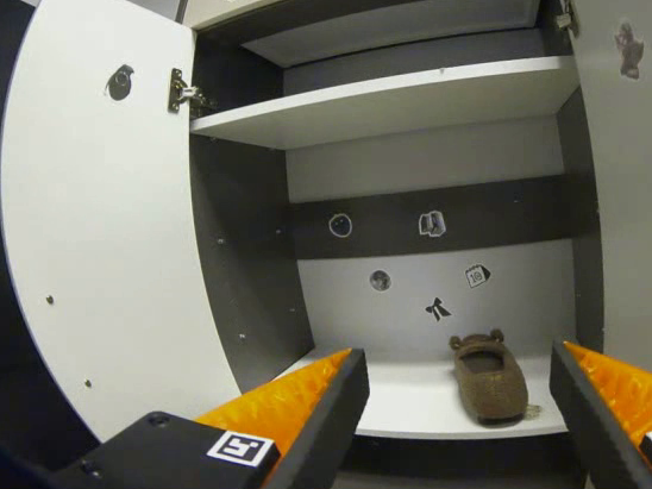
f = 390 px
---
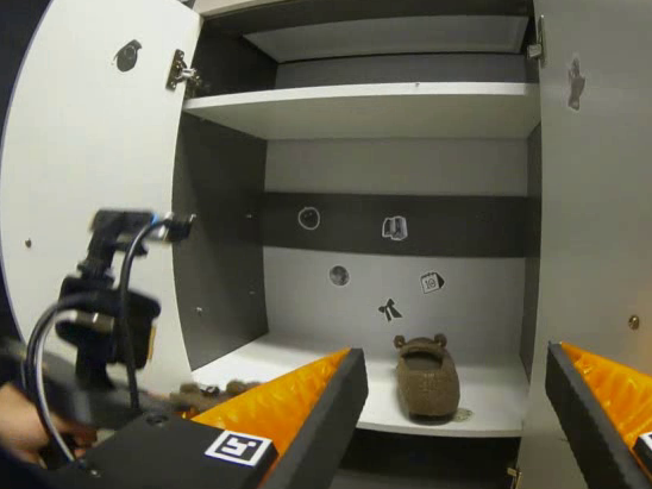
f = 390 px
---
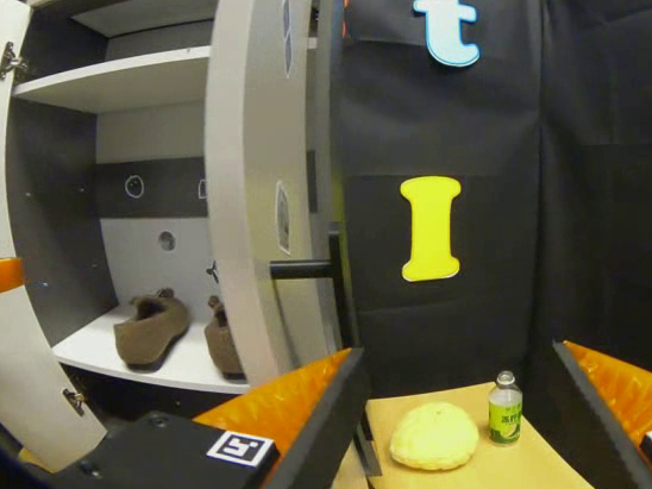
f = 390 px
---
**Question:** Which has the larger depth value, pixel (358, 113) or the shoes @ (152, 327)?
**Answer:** Pixel (358, 113).

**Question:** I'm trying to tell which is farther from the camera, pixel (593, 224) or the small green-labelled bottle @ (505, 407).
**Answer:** Pixel (593, 224).

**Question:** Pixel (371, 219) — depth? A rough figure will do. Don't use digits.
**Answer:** Forty inches.

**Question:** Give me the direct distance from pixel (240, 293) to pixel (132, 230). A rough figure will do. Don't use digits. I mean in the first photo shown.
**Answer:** Nine inches.

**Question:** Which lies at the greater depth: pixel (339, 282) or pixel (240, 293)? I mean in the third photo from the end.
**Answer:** Pixel (339, 282).

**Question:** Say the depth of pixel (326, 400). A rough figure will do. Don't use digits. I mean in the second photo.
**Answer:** Five inches.

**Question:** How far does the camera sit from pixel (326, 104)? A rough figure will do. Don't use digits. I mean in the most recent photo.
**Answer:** Fourteen inches.

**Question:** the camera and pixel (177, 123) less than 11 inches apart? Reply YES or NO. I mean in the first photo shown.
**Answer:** NO.

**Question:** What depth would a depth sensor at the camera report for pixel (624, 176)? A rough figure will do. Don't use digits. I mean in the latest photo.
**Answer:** Twenty-six inches.

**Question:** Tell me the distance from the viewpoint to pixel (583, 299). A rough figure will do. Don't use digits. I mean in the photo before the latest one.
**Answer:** Eight inches.

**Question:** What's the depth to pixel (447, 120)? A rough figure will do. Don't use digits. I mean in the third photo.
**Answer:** Thirty-eight inches.

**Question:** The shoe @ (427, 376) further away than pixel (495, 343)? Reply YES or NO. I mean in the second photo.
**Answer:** NO.

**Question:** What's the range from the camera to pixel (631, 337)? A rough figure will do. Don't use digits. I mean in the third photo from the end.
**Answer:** Nine inches.

